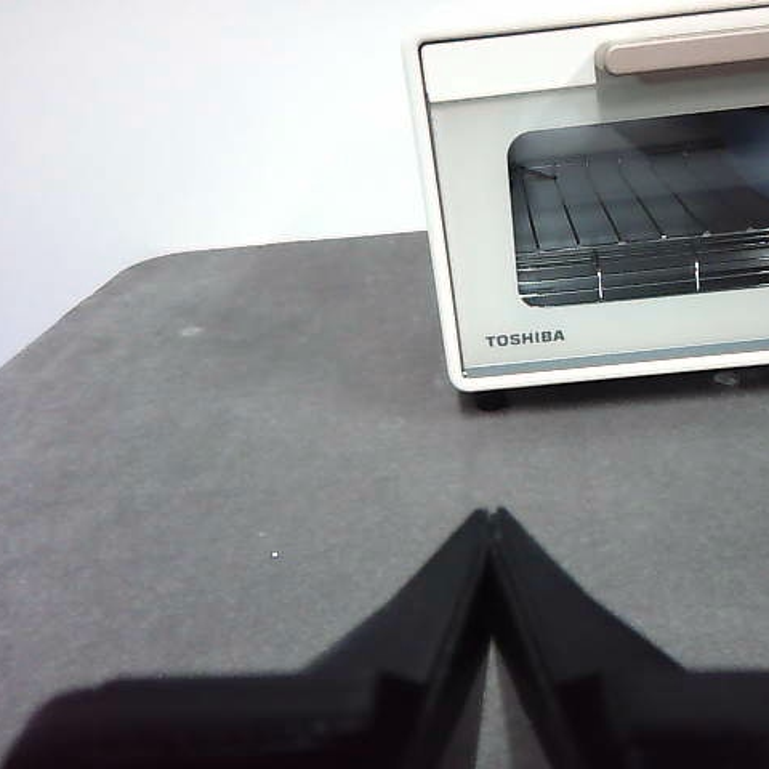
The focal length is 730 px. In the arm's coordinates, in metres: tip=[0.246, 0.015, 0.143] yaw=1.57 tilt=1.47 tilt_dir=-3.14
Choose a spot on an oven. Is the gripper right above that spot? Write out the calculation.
Oven: at (494, 66)
Spot straight below the gripper: below the image
Gap right in the image ≈ 0.007 m
Gap up in the image ≈ 0.248 m
Image right, in the arm's axes = (cos(yaw), sin(yaw)) = (cos(1.57), sin(1.57)) = (0.001, 1.000)
Image up, in the arm's axes = (-sin(yaw), cos(yaw)) = (-1.000, 0.001)
Move = gap right × image right + gap up × image up = 0.007 × (0.001, 1.000) + 0.248 × (-1.000, 0.001) = (-0.248, 0.007) m
Goal = tip + move = (0.246, 0.015) + (-0.248, 0.007) = (-0.002, 0.022) m
Length of the move = √((-0.248)² + 0.007²) = 0.248 m
Lined up (within 0.02 m)? 0.248 ≥ 0.02, so no
